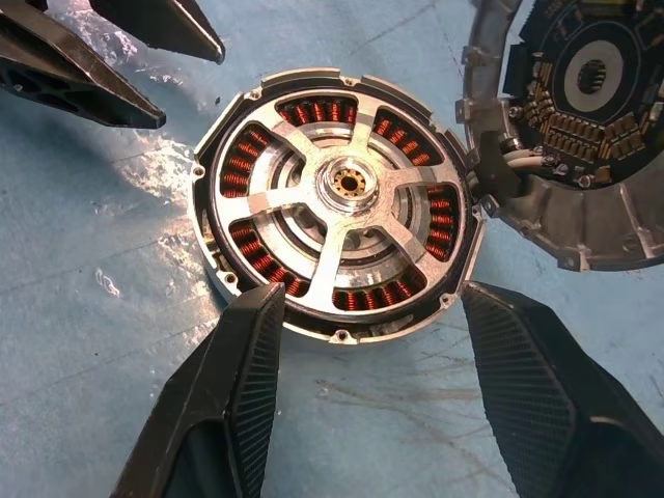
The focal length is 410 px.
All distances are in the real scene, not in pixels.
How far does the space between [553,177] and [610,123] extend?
18 mm

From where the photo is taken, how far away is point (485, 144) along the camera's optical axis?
12.6 centimetres

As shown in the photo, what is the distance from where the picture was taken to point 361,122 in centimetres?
13.9

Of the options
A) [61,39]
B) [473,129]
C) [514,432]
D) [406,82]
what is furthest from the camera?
[406,82]

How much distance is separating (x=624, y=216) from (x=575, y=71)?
4.1cm

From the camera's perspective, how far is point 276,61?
0.561 feet

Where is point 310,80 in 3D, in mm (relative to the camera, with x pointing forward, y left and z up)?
(141, 6, 59)

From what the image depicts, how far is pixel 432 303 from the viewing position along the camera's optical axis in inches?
4.88

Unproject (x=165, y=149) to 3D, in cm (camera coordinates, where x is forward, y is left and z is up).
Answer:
(14.7, 5.9, 3.6)

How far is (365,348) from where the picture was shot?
13.9 centimetres

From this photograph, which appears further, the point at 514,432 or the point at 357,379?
the point at 357,379

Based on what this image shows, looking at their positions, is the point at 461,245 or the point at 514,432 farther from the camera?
the point at 461,245

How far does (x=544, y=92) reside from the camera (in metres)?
0.109

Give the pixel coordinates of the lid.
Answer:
[581, 125]

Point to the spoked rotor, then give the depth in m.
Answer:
(342, 186), 0.130 m

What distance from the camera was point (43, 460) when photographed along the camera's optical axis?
4.30 inches

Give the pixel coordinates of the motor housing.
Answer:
(312,316)

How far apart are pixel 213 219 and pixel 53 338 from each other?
0.191ft

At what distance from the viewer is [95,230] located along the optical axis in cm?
13.2

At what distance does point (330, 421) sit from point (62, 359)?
0.082 metres
